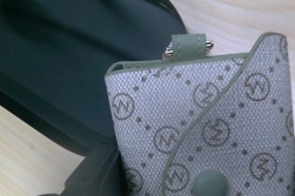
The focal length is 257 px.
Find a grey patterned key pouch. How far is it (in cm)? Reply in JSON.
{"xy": [207, 173], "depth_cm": 7.6}
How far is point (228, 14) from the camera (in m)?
0.212
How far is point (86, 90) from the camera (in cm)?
24.3
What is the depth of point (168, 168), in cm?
7.7
